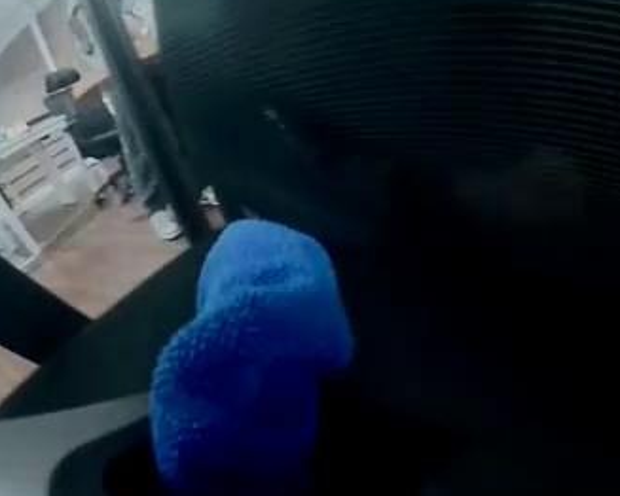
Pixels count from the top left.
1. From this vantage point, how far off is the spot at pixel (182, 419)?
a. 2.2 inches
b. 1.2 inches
a. 2.2 inches
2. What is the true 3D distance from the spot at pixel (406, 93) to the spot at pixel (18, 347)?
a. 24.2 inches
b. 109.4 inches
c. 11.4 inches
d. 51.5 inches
c. 11.4 inches
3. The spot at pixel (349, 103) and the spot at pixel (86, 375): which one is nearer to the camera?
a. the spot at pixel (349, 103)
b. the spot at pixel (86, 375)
a. the spot at pixel (349, 103)
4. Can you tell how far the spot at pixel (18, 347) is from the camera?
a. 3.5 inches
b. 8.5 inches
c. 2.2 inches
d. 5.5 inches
d. 5.5 inches
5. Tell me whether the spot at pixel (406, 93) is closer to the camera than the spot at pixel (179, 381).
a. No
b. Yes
a. No
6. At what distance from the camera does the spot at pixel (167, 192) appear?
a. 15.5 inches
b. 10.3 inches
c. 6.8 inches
a. 15.5 inches
